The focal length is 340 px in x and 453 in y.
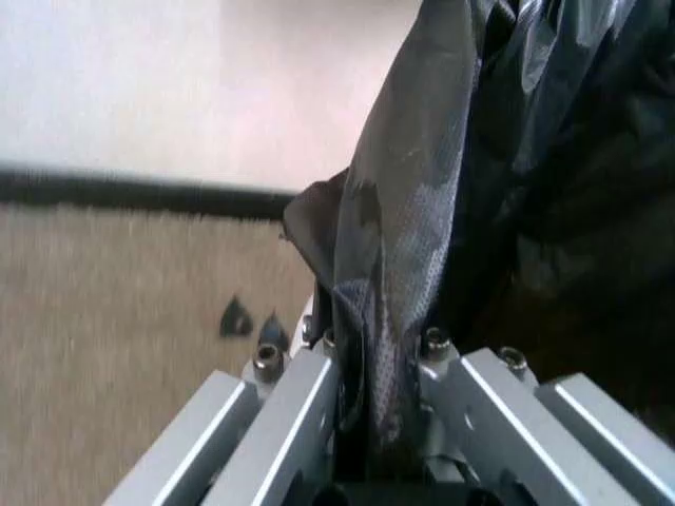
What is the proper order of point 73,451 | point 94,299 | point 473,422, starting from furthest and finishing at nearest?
point 94,299
point 73,451
point 473,422

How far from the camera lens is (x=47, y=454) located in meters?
0.344

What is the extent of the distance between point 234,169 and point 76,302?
23.2 centimetres

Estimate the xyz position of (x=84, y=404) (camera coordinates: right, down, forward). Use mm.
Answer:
(-276, 125, 374)

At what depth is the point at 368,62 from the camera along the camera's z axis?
427 mm

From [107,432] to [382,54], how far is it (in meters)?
0.456

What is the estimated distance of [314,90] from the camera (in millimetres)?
436

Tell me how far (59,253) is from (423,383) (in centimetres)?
50.9

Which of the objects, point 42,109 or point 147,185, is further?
point 147,185

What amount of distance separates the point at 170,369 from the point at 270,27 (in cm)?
32.5

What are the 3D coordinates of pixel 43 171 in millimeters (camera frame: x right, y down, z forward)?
(-356, -76, 414)

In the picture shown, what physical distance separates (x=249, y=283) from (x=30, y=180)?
0.930 feet

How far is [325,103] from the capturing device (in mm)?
453

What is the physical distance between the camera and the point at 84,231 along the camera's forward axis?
1.493 feet

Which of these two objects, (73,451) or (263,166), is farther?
(263,166)

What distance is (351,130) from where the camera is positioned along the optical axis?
0.495 meters

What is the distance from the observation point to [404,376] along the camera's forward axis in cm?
8.9

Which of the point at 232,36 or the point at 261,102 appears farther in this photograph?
the point at 261,102

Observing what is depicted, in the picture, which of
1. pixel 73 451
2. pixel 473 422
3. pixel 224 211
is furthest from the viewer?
pixel 224 211

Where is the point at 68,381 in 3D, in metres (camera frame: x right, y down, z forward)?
(-0.299, 0.107, 0.378)

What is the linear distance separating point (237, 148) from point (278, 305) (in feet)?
0.590

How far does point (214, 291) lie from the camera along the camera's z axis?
48.7 cm

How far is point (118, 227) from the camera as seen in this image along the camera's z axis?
47.5cm
